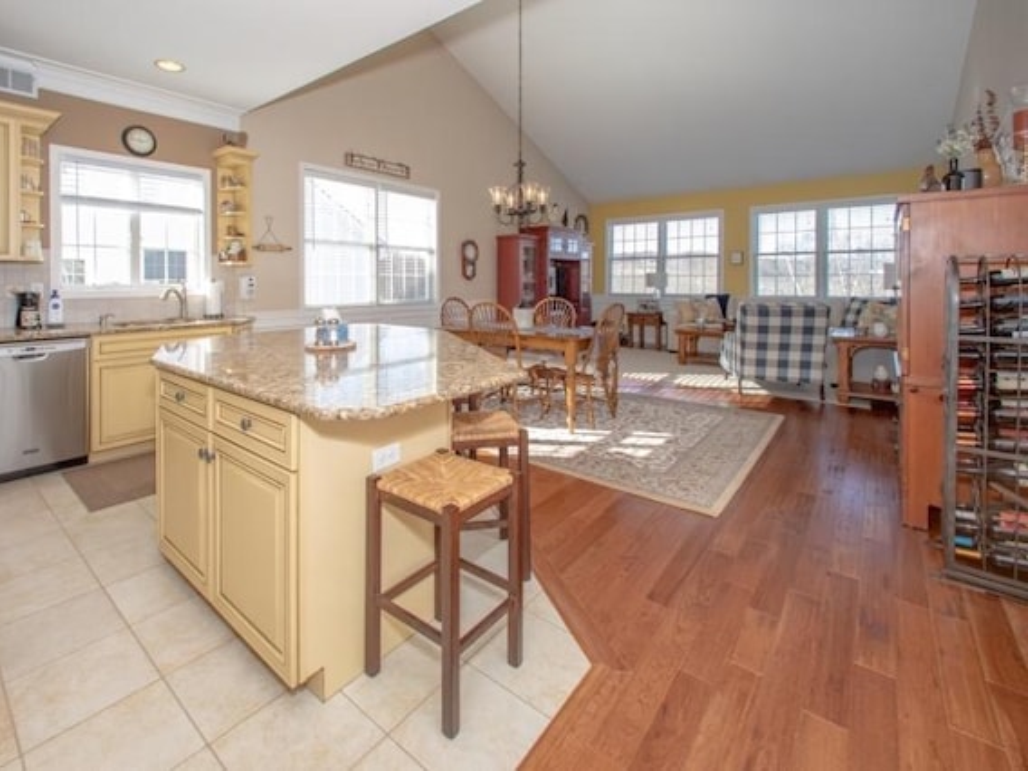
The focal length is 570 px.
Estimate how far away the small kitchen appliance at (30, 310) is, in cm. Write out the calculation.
Edges: (28, 290), (28, 329)
Physical size ≈ 25.8 cm
Size in the image = 329 − 290 = 39 px
Depth = focal length × physical size ÷ size in the image = 570 × 25.8 ÷ 39 = 377.1 cm
